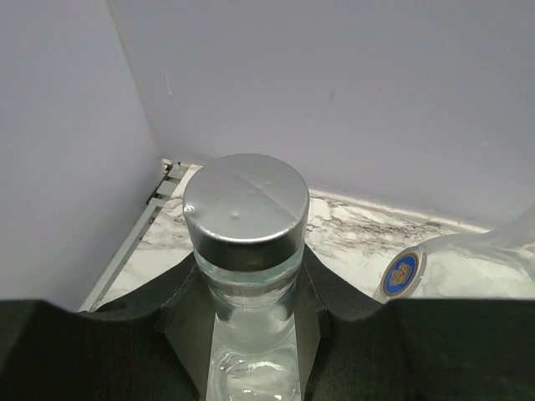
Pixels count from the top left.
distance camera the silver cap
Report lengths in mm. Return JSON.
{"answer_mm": 92}
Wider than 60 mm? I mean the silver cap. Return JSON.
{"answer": false}
